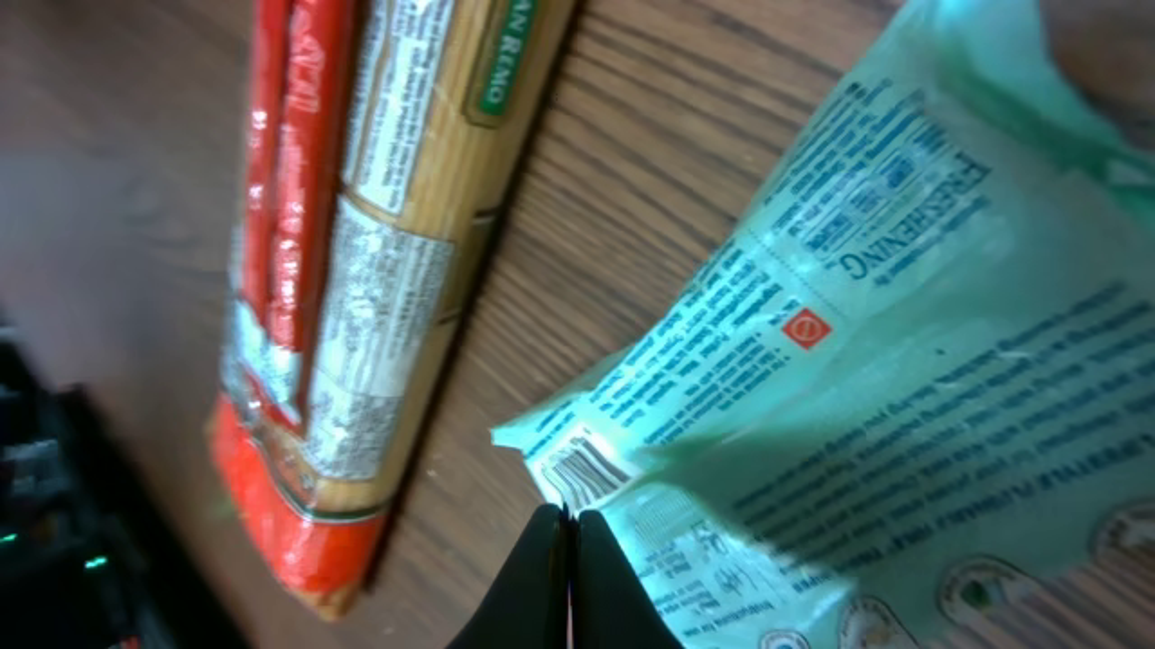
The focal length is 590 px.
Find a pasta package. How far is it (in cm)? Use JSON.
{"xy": [322, 404], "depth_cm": 15.4}
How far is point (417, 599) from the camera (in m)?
0.203
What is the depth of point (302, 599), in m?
0.195
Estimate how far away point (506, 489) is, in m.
0.164
